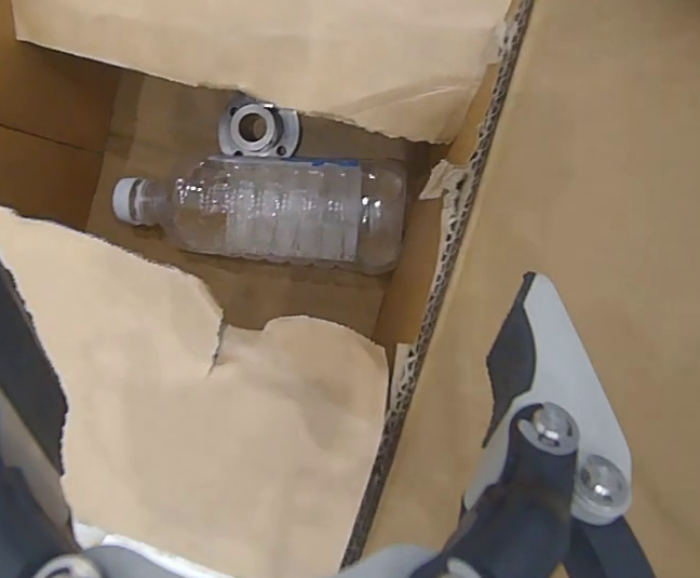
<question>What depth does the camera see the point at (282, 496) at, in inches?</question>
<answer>About 7.5 inches from the camera.</answer>
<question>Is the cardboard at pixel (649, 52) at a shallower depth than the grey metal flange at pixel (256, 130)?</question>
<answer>yes</answer>
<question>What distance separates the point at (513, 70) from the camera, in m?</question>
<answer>0.184 meters.</answer>
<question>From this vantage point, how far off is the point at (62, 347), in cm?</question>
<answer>Looks like 19.3 centimeters.</answer>
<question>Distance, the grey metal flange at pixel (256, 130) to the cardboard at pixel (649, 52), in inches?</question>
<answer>They're about 9.5 inches apart.</answer>
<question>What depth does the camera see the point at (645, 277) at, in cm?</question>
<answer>Somewhere near 15.4 centimeters.</answer>
